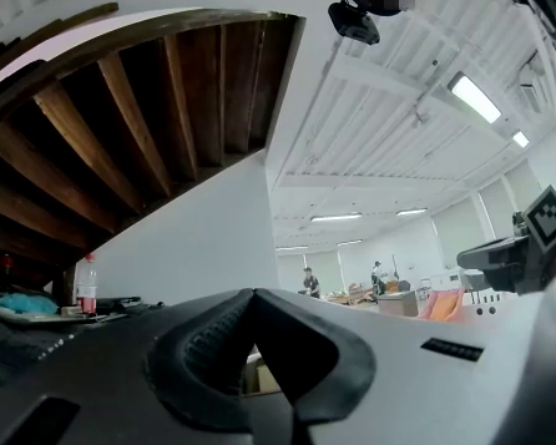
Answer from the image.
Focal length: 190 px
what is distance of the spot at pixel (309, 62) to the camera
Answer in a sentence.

The spot at pixel (309, 62) has a depth from the camera of 90.5 cm.

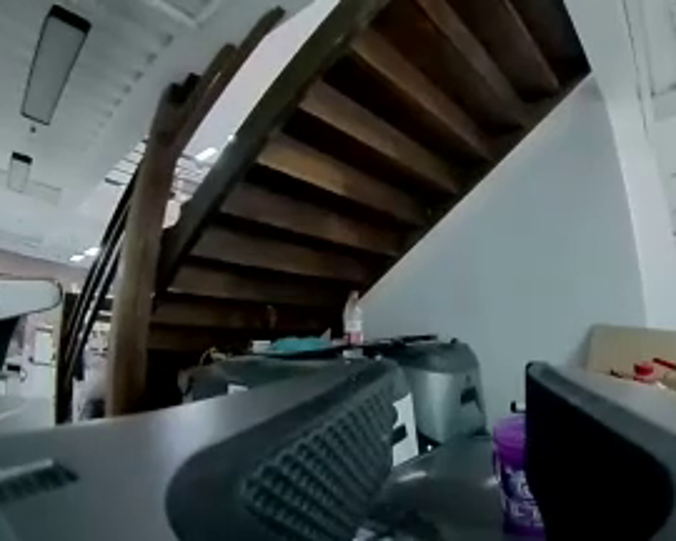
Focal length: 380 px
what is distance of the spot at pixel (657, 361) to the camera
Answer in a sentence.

The spot at pixel (657, 361) has a depth from the camera of 96.2 cm.

